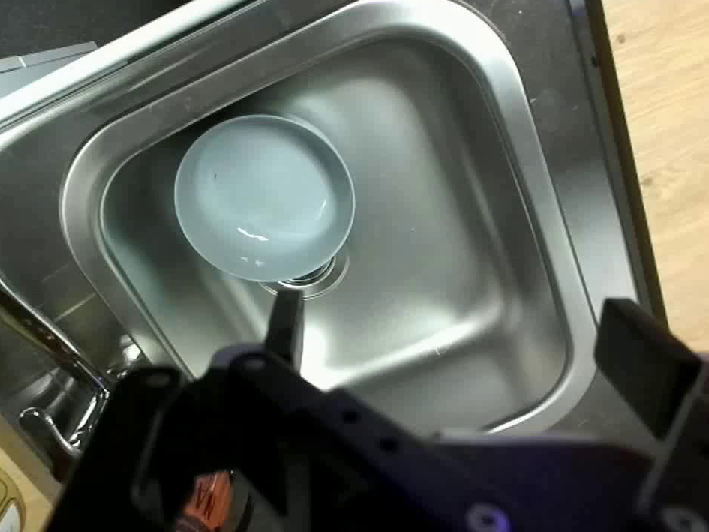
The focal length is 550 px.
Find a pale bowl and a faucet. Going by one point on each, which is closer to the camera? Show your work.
Pale bowl: at (264, 199), depth ≈ 59.2 cm
Faucet: at (3, 285), depth ≈ 36.6 cm
Compare the depths: 36.6 < 59.2
Answer: faucet
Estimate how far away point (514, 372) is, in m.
0.644
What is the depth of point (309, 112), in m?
0.556
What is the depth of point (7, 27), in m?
1.312
